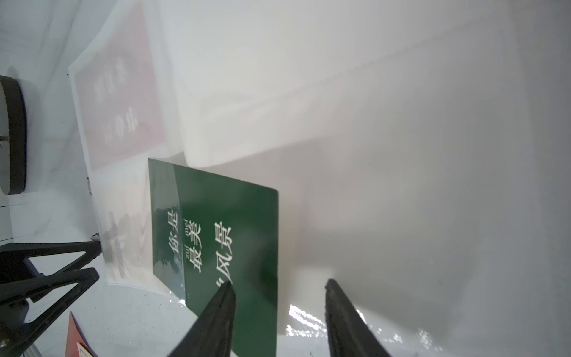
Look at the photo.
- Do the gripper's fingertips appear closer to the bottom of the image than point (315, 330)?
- no
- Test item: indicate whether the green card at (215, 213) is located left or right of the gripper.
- left
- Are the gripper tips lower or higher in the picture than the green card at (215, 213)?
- lower
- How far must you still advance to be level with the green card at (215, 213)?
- 3.8 centimetres
